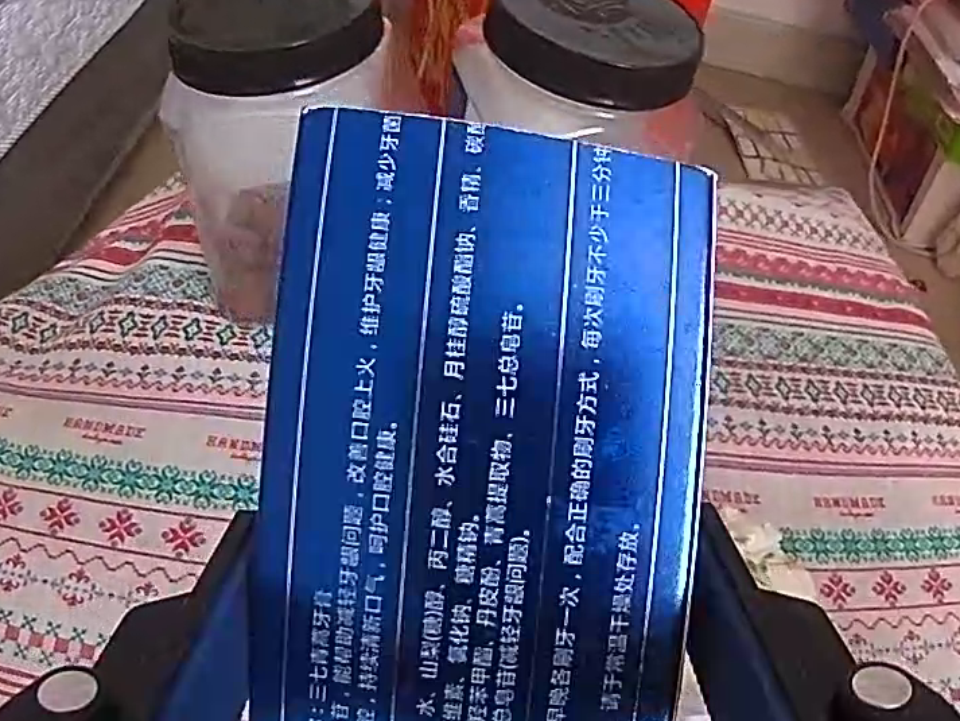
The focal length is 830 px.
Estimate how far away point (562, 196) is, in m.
0.108
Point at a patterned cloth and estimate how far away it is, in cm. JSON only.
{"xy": [54, 468], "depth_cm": 32.9}
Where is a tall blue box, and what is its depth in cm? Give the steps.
Pixel: (480, 475)
Edge pixels: (260, 503), (692, 549)
Apparent size = √((692 - 260)² + (549 - 503)²) = 434 px
Physical size ≈ 5.7 cm
Distance = focal length · physical size / apparent size = 830 · 5.7 / 434 = 10.9 cm
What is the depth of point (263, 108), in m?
0.308
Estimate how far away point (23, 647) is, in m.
0.270
